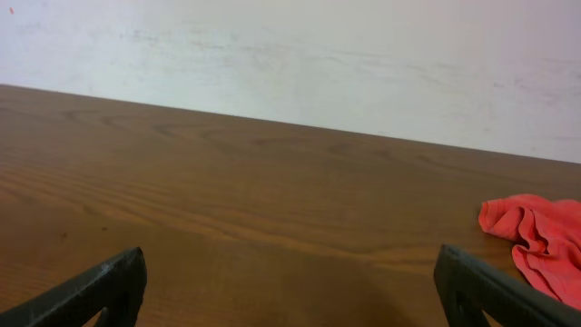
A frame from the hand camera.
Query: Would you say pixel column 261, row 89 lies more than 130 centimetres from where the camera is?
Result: No.
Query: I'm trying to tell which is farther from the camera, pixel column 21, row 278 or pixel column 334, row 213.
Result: pixel column 334, row 213
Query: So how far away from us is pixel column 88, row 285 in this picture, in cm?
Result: 6.9
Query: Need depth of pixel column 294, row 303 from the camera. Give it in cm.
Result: 26.5
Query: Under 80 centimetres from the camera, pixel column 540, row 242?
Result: Yes.
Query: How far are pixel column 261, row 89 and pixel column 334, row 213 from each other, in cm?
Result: 32.9
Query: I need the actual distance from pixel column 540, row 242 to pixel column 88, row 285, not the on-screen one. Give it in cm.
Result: 43.5
